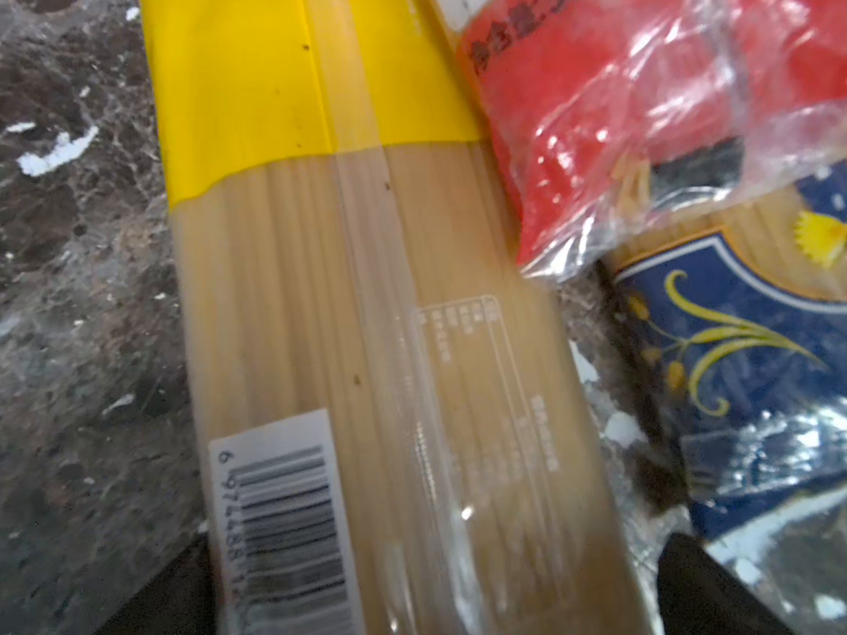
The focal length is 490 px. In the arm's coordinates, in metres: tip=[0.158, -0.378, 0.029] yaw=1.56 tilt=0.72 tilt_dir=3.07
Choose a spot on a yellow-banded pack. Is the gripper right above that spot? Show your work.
Yellow-banded pack: pixel (357, 312)
Where the gripper would land: (433, 564)
Gap right in the image ≈ -0.015 m
Gap up in the image ≈ 0.044 m
Image right, in the arm's axes = (cos(yaw), sin(yaw)) = (cos(1.56), sin(1.56)) = (0.011, 1.000)
Image up, in the arm's axes = (-sin(yaw), cos(yaw)) = (-1.000, 0.011)
Move = gap right × image right + gap up × image up = -0.015 × (0.011, 1.000) + 0.044 × (-1.000, 0.011) = (-0.044, -0.015) m
Goal = tip + move = (0.158, -0.378) + (-0.044, -0.015) = (0.114, -0.393) m
Distance to move = √((-0.044)² + (-0.015)²) = 0.046 m
Lined up (within 0.02 m)? 0.046 ≥ 0.02, so no
